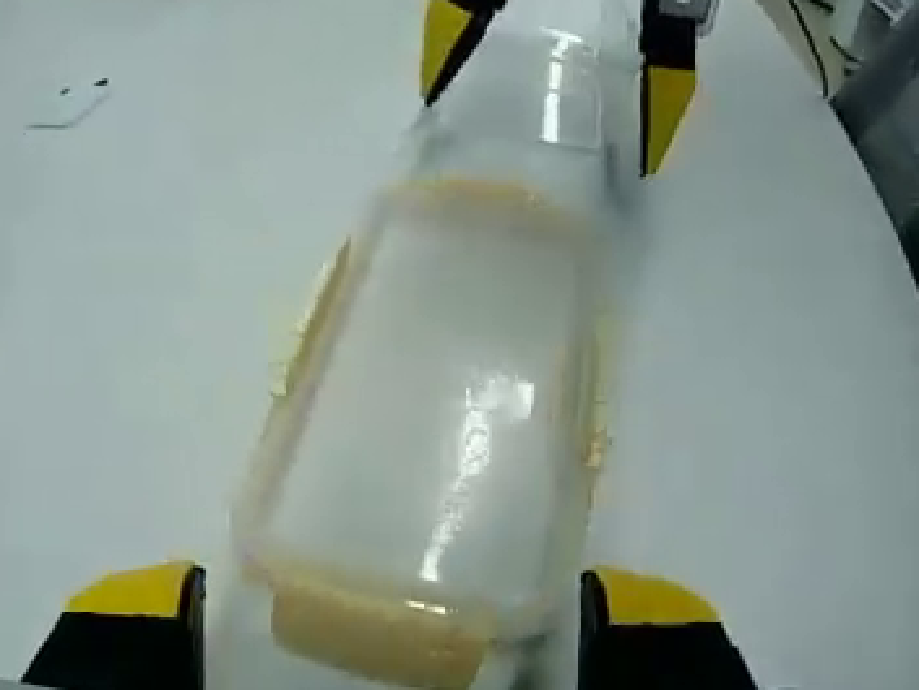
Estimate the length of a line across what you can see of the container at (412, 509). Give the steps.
Physical size ~ 11.4 cm
Edge pixels: (302, 332), (597, 380)
Apparent size = sqrt((597 - 302)**2 + (380 - 332)**2) = 299 px
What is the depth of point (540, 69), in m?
0.338
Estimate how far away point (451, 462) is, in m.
0.180
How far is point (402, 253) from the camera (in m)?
0.235
